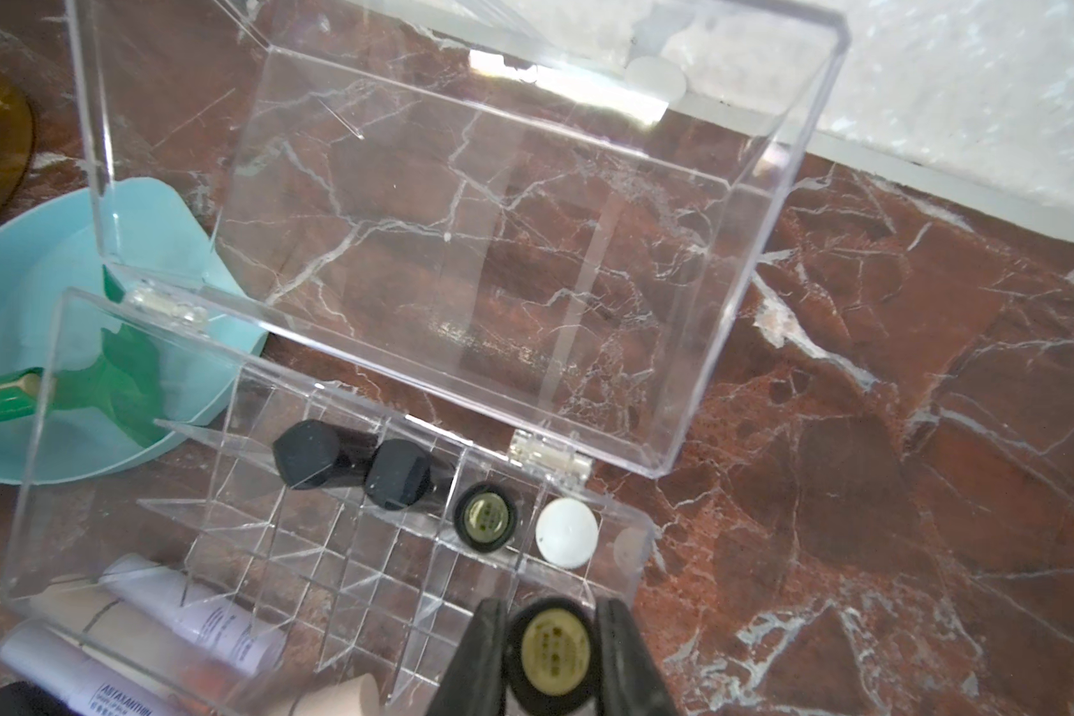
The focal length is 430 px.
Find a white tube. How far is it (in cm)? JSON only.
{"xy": [189, 608], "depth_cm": 17.9}
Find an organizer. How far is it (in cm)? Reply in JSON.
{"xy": [483, 180], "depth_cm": 24.8}
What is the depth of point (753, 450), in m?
0.207
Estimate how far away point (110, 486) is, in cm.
20.8
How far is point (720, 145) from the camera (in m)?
0.252
